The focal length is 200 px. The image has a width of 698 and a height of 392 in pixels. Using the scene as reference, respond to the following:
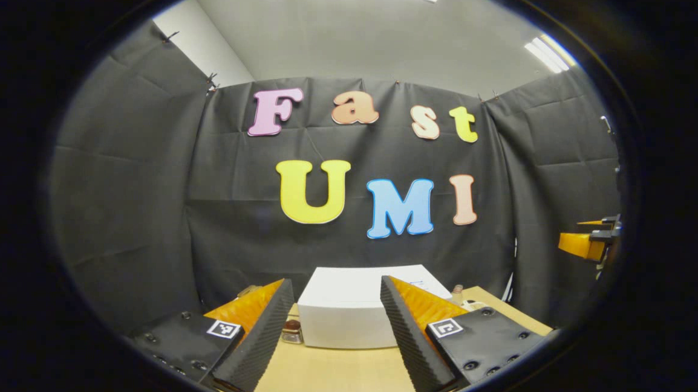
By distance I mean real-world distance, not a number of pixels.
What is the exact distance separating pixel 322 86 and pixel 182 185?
3.353ft

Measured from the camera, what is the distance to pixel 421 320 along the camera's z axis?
78 mm

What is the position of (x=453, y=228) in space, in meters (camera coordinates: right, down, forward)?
(0.586, 0.203, 0.957)

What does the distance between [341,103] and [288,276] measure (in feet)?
3.55

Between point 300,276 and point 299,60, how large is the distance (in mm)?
2576

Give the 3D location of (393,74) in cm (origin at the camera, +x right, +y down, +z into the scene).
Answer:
(58.9, -171.4, 192.2)

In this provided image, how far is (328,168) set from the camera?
0.91 meters

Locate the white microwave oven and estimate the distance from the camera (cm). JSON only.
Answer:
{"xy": [351, 308], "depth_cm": 42.9}

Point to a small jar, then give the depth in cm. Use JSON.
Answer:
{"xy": [292, 331], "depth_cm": 47.2}

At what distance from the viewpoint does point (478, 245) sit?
3.055ft

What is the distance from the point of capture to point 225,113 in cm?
84.9

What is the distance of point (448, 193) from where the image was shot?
3.214 ft

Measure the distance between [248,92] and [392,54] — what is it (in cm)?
177.1

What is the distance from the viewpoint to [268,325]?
7.7 cm

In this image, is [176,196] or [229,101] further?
[229,101]

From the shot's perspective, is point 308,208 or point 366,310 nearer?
point 366,310

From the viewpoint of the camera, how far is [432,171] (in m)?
0.99

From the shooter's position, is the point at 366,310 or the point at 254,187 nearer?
the point at 366,310

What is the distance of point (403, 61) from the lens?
1.70m
